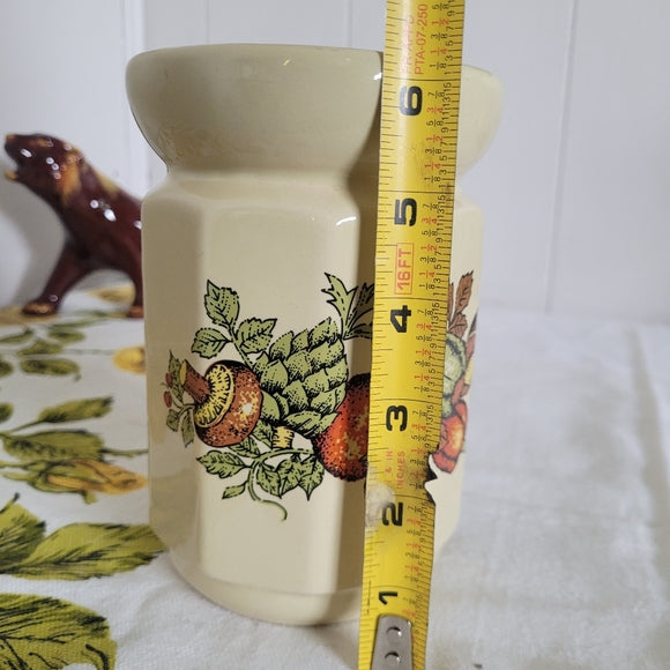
Operator: How wide is the cream ceramic utensil holder located at <275, 318> from the gripper's point of view, in cm? Roughly is fine. Digits only.
Robot: 9
Operator: How much distance separates the camera from the cream ceramic utensil holder located at <275, 318>, in cm? Roughly is fine. Digits only.
Robot: 30
Operator: Measure longest side of the cream ceramic utensil holder located at <275, 318>. (in cm) Roughly is fine. Digits only.
Robot: 16
